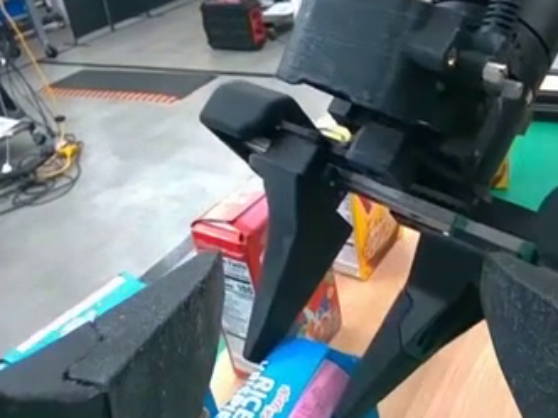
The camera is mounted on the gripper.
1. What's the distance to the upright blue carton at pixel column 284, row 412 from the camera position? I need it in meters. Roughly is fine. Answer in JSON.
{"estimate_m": 0.18}
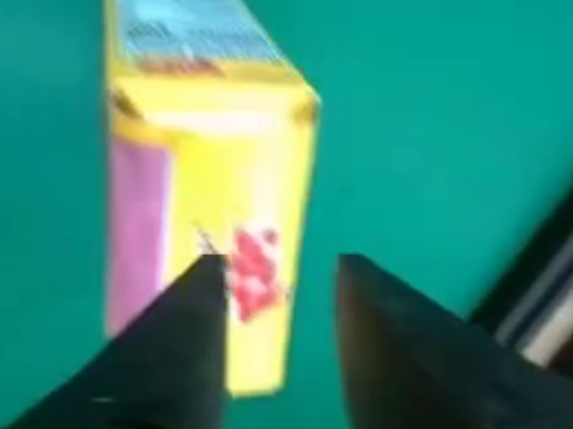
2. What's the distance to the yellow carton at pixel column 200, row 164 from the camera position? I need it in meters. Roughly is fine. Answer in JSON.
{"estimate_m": 0.13}
